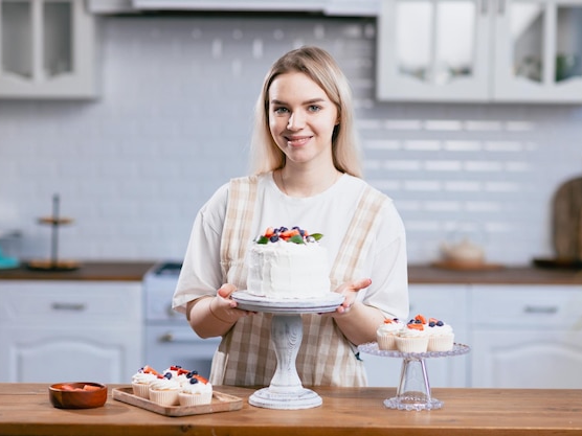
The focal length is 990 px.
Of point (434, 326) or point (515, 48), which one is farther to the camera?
point (515, 48)

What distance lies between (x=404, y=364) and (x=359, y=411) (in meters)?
0.16

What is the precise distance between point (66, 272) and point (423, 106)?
6.28ft

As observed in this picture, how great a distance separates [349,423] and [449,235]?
9.84 ft

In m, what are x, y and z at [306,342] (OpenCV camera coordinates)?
(0.04, 0.32, 2.52)

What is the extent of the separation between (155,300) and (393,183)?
1398 millimetres

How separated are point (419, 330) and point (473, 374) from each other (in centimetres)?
229

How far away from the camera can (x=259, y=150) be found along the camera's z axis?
264 cm

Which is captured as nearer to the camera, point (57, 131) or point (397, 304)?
point (397, 304)

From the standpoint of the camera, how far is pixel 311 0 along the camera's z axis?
439 centimetres

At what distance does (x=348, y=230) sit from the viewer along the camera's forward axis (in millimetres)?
2550

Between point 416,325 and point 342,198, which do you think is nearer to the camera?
point 416,325

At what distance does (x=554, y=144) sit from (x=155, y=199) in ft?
6.62

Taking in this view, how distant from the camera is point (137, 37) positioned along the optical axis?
15.9 ft

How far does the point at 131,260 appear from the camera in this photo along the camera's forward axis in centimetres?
493

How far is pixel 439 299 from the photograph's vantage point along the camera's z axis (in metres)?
4.32

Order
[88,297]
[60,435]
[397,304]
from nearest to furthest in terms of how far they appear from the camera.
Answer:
[60,435], [397,304], [88,297]

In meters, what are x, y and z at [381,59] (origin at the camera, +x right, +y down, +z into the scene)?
(0.42, -0.73, 4.55)

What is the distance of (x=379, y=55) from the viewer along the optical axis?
4.54 m

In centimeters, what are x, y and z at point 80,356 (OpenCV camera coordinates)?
(-92, 61, 432)

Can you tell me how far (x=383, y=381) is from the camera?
172 inches

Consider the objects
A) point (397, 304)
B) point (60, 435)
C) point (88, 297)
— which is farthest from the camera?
point (88, 297)

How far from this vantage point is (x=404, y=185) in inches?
195
